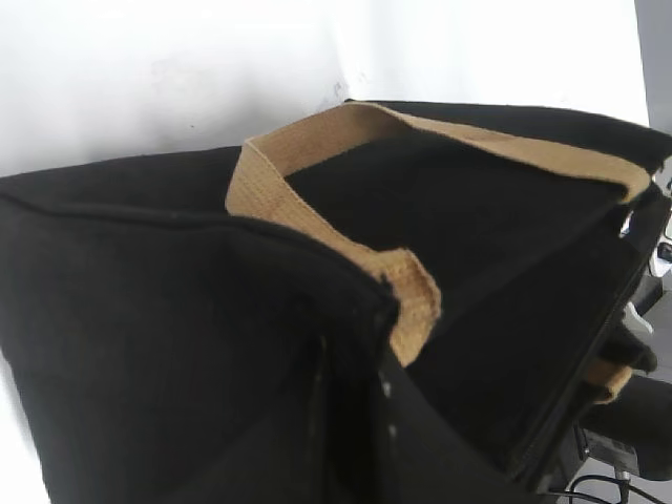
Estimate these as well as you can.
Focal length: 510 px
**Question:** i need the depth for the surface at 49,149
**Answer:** About 25.4 centimeters

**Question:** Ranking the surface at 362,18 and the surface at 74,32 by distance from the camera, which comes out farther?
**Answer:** The surface at 362,18

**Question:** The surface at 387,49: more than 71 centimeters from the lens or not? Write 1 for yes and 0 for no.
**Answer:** 0

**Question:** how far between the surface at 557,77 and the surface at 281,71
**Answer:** About 27.3 centimeters

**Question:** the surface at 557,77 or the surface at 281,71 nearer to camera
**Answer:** The surface at 281,71

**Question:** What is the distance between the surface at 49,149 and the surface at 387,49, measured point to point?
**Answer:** About 22.0 centimeters

